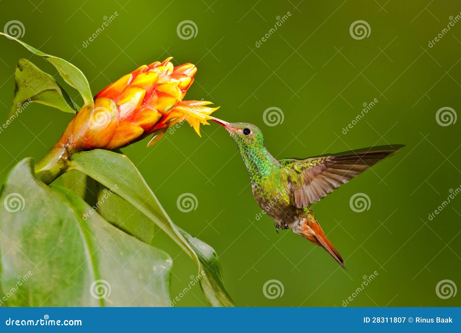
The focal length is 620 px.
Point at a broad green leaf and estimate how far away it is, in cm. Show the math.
Position in the image: (152, 208)
Endpoints: (92, 150), (232, 305)
Apparent size = √((232 − 92)² + (305 − 150)²) = 209 px
Actual size ≈ 9.0 cm
Depth = focal length × actual size / apparent size = 620 × 9.0 / 209 = 26.7 cm
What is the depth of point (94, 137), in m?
0.277
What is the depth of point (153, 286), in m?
0.270
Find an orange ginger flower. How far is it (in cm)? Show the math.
Position in the image: (129, 115)
Endpoints: (35, 166), (192, 80)
Apparent size = √((192 − 35)² + (166 − 80)²) = 179 px
Actual size ≈ 8.1 cm
Depth = focal length × actual size / apparent size = 620 × 8.1 / 179 = 28.1 cm
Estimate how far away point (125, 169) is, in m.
0.260
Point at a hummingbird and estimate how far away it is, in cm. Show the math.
Position in the image: (297, 181)
Endpoints: (213, 119), (330, 192)
Apparent size = √((330 − 213)² + (192 − 119)²) = 138 px
Actual size ≈ 7.8 cm
Depth = focal length × actual size / apparent size = 620 × 7.8 / 138 = 35.0 cm
